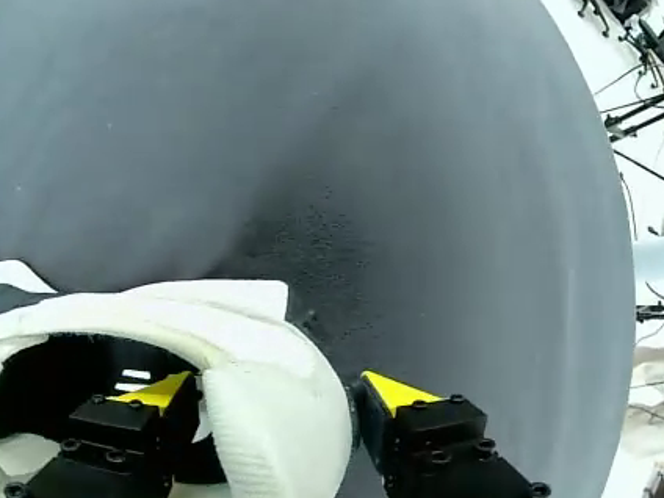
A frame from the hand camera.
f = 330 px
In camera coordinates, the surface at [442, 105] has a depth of 189 millimetres.
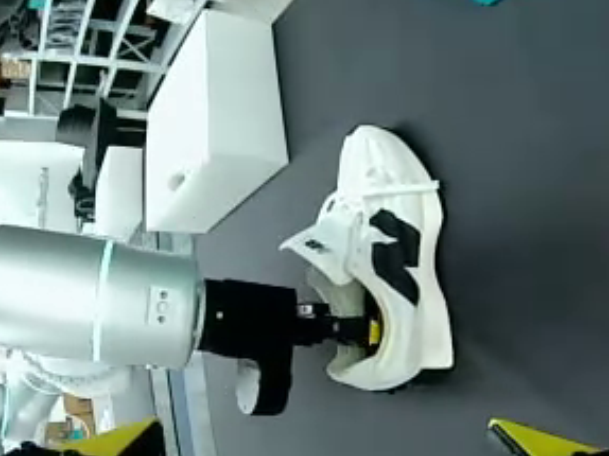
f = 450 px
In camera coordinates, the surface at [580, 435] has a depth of 296 millimetres.
